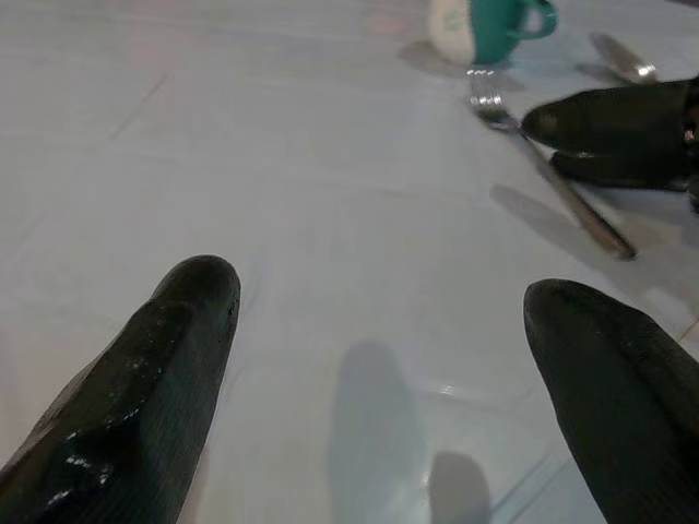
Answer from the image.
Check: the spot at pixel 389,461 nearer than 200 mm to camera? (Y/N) Y.
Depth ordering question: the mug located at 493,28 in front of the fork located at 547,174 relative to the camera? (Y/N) N.
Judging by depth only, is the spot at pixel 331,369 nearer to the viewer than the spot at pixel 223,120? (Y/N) Y.
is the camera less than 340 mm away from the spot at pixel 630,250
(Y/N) Y.
